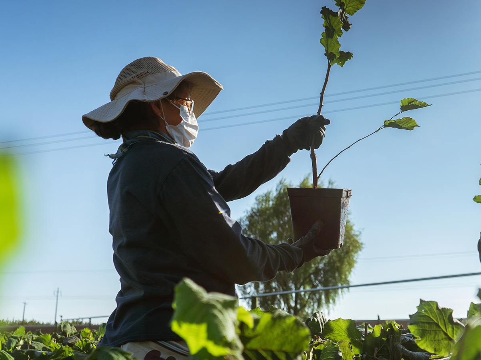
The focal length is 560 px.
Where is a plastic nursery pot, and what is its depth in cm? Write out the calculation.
Pixel: (320, 210)
Edge pixels: (293, 187), (344, 241)
Size in pixels = sqrt((344 - 293)^2 + (241 - 187)^2) = 74 px
Actual size: about 18.9 cm
Distance = focal length * actual size / size in pixels = 560 * 18.9 / 74 = 143.0 cm
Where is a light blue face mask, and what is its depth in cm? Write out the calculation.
Pixel: (183, 127)
Edge pixels: (170, 101), (191, 145)
Size in pixels = sqrt((191 - 170)^2 + (145 - 101)^2) = 49 px
Actual size: about 13.7 cm
Distance = focal length * actual size / size in pixels = 560 * 13.7 / 49 = 156.6 cm
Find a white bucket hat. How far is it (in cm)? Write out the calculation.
Pixel: (152, 89)
Edge pixels: (81, 116), (216, 81)
Size in pixels = sqrt((216 - 81)^2 + (116 - 81)^2) = 139 px
Actual size: about 36.5 cm
Distance = focal length * actual size / size in pixels = 560 * 36.5 / 139 = 147.1 cm
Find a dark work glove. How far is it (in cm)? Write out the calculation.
Pixel: (306, 132)
Edge pixels: (286, 143), (330, 121)
Size in pixels = sqrt((330 - 286)^2 + (143 - 121)^2) = 49 px
Actual size: about 14.9 cm
Distance = focal length * actual size / size in pixels = 560 * 14.9 / 49 = 170.3 cm
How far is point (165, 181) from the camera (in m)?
1.157
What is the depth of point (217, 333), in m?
0.515
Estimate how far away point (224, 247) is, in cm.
113.5
